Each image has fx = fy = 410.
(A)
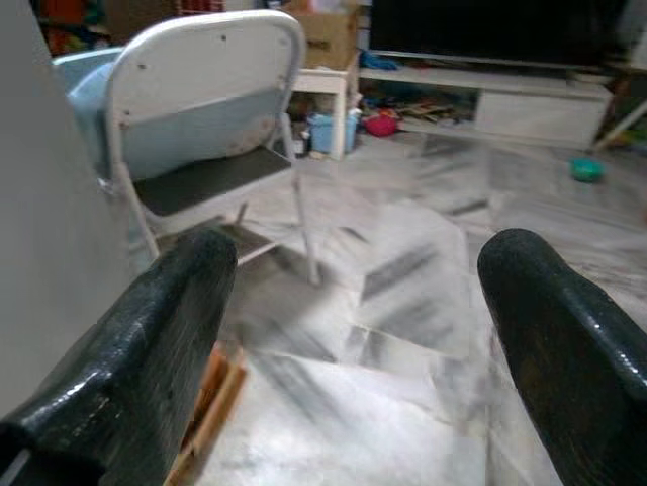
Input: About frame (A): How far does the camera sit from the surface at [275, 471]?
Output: I'd estimate 0.758 metres.
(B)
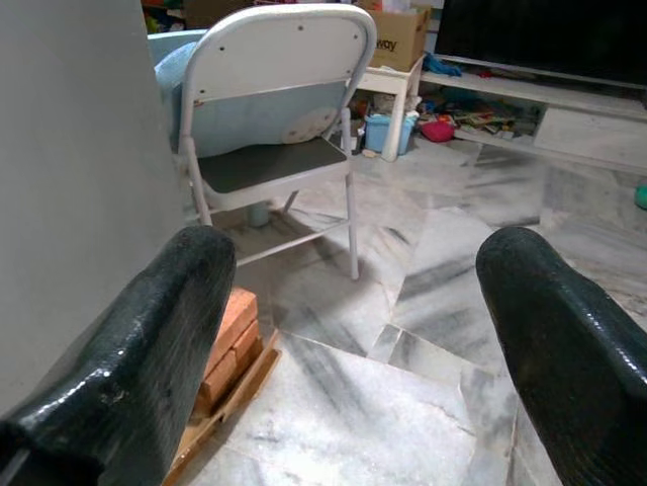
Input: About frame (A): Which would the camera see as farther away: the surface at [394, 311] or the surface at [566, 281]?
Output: The more distant is the surface at [394, 311].
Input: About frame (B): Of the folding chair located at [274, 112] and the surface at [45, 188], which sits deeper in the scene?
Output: The folding chair located at [274, 112] is farther.
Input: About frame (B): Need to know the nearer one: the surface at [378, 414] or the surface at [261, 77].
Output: That's the surface at [261, 77].
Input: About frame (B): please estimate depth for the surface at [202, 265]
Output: Close to 0.080 metres.
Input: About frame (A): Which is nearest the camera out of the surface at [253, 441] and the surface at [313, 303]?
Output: That would be the surface at [253, 441].
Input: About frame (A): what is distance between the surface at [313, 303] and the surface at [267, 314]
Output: About 0.123 metres apart.
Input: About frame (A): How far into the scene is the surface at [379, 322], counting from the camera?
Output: About 1.030 metres.
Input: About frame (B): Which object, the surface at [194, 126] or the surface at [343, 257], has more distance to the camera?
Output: Looks like the surface at [343, 257].
